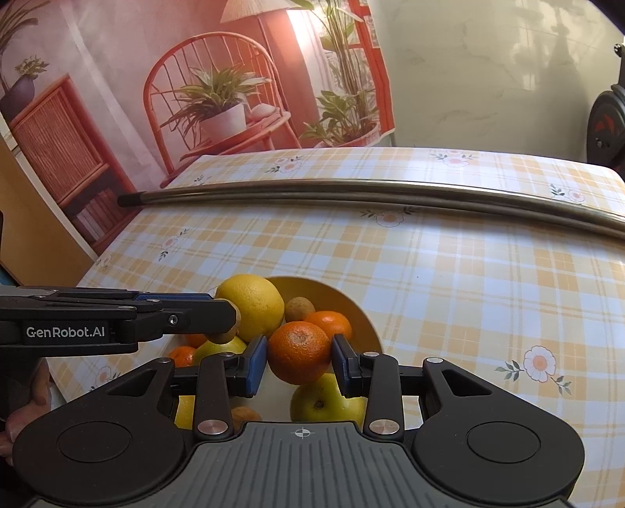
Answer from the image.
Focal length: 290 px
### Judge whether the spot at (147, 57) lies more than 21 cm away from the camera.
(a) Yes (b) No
(a) Yes

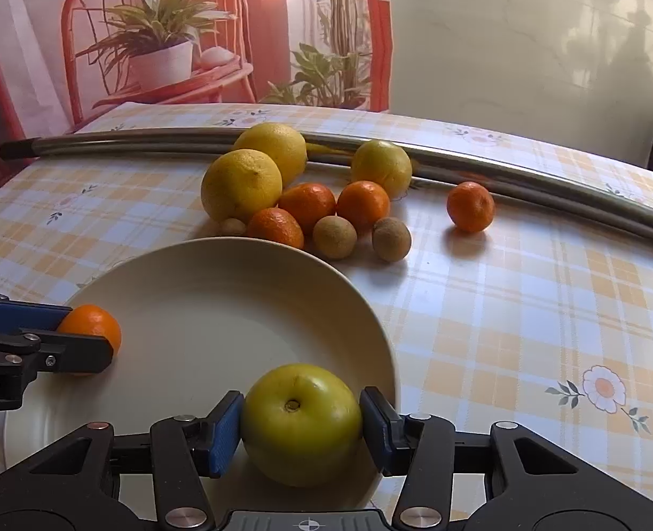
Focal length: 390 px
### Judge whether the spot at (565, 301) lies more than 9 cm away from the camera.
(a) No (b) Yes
(b) Yes

